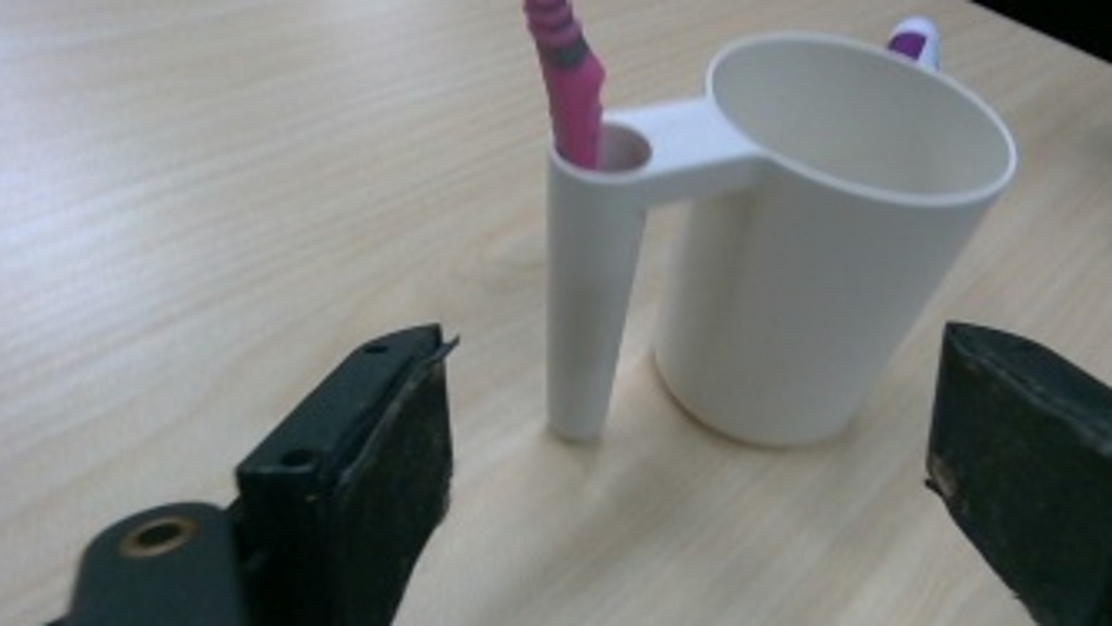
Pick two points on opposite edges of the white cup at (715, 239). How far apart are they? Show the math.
Real size ~ 9.8 cm
Endpoints: (547, 239), (970, 239)
Apparent size = 970 - 547 = 423 px
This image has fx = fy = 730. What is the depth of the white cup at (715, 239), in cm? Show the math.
Distance from the camera = focal length * real size / apparent size = 730 * 9.8 / 423 = 16.9 cm
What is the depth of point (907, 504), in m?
0.215
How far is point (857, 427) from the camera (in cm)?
23.3
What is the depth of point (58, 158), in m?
0.266
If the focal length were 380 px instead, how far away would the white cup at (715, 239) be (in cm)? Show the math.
Distance from the camera = focal length * real size / apparent size = 380 * 9.8 / 423 = 8.8 cm
